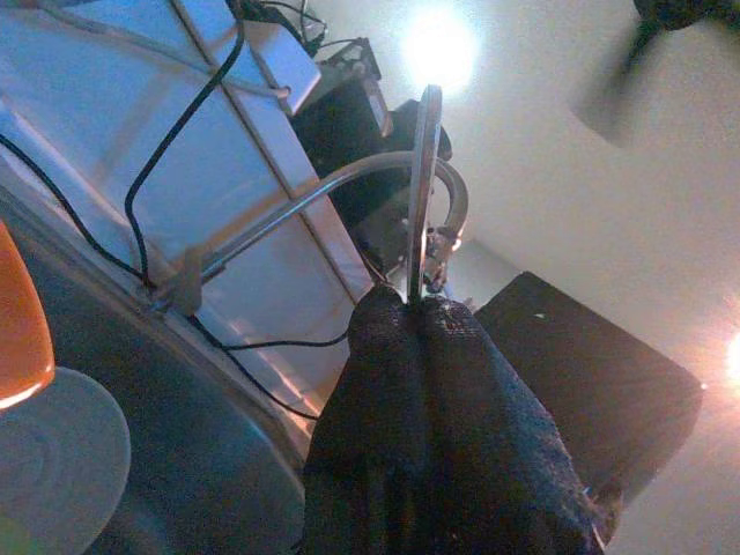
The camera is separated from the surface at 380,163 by 51.0 cm.
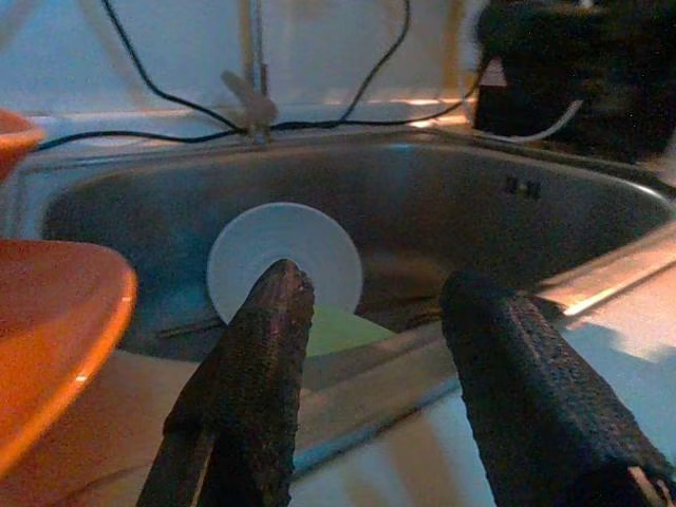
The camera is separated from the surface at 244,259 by 48.5 cm.
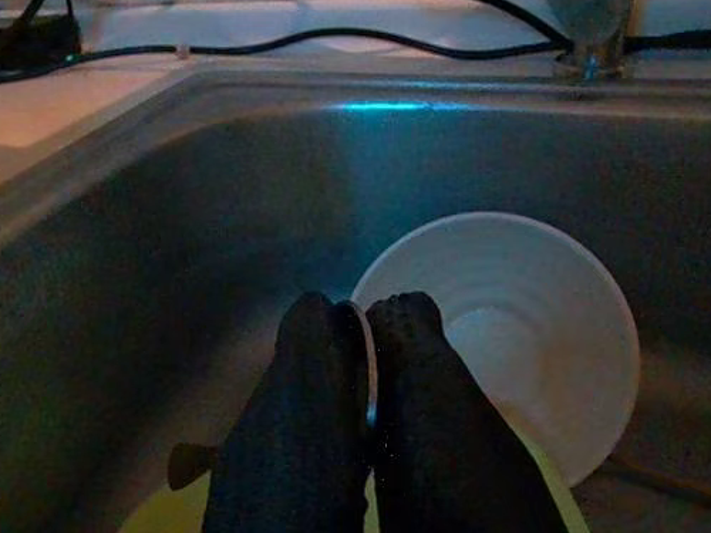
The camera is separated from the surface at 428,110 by 35.6 cm.
